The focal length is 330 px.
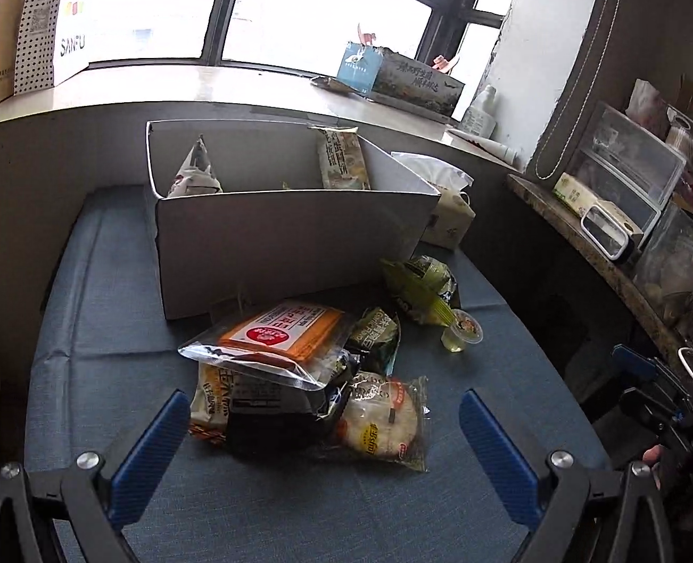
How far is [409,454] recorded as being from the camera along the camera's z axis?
0.22 m

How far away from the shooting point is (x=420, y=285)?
33.0cm

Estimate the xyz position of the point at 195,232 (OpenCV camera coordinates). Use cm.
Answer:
(-10.8, -3.6, 21.6)

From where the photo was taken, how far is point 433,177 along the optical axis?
0.48 metres

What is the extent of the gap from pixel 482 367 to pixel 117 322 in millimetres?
372

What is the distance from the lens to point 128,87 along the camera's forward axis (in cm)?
39.4

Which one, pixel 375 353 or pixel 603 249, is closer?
pixel 375 353

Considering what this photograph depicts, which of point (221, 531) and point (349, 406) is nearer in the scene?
point (221, 531)

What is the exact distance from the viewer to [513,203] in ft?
2.62

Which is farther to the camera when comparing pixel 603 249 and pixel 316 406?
pixel 603 249

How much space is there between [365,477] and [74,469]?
204 mm

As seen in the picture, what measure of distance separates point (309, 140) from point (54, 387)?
1.383ft

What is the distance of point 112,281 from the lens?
262 millimetres

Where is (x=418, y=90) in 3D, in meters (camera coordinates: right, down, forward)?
(0.207, -0.538, 0.794)

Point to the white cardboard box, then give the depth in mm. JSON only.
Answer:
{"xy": [290, 241], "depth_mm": 274}

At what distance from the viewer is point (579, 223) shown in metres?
0.64

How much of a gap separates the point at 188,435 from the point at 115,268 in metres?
0.20

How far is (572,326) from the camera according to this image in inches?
44.07
